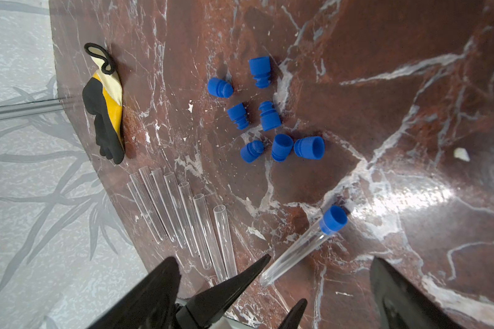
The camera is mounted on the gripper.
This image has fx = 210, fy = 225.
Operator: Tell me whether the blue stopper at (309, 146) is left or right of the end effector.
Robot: right
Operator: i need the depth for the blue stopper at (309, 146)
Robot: 14.6 cm
